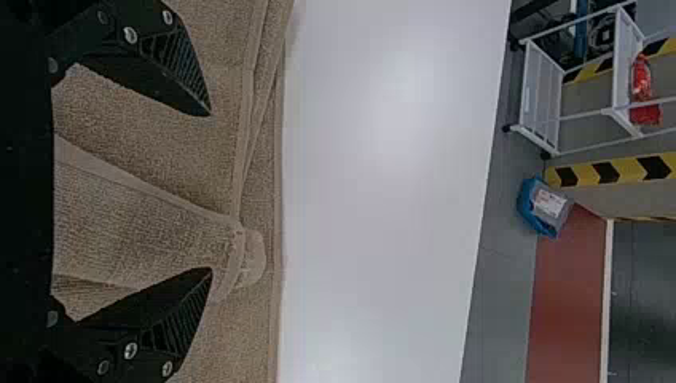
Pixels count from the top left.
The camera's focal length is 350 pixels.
Tell me by how much the towel at (144, 232) is farther from the camera than the point at (19, 286).
A) 18.3 cm B) 32.2 cm C) 10.4 cm D) 5.9 cm
C) 10.4 cm
Give me the direct distance from the towel at (144, 232) to the point at (538, 133).
A) 312.0 cm B) 140.1 cm C) 209.1 cm D) 465.7 cm
C) 209.1 cm
Can you tell how far the point at (652, 213) is from the camera?
A) 92.5 cm B) 206.9 cm C) 309.4 cm D) 138.4 cm
B) 206.9 cm
